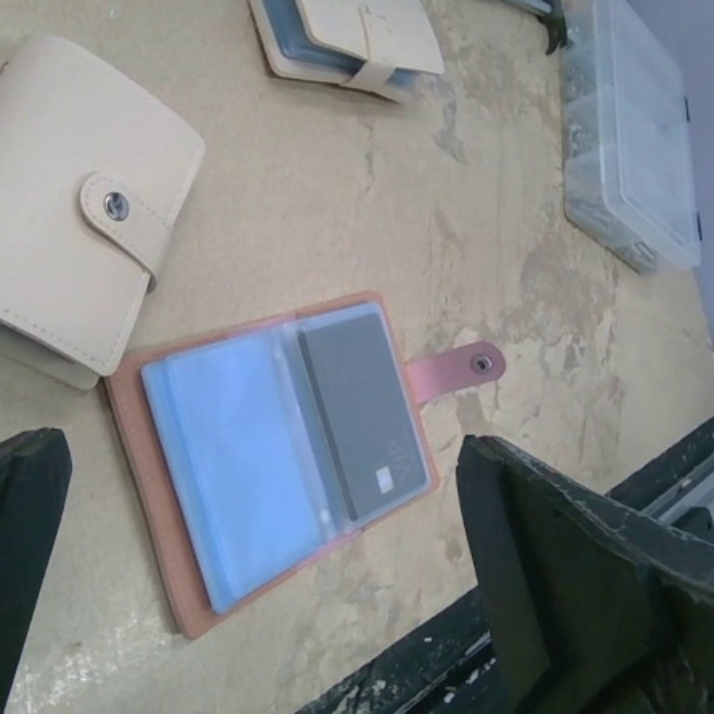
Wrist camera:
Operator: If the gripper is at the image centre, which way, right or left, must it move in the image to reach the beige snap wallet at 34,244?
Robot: left
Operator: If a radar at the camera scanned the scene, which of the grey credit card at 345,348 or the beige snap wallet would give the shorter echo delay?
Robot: the beige snap wallet
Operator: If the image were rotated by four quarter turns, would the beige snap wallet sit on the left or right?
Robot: left
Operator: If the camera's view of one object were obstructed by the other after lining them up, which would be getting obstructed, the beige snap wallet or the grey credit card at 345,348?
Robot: the grey credit card
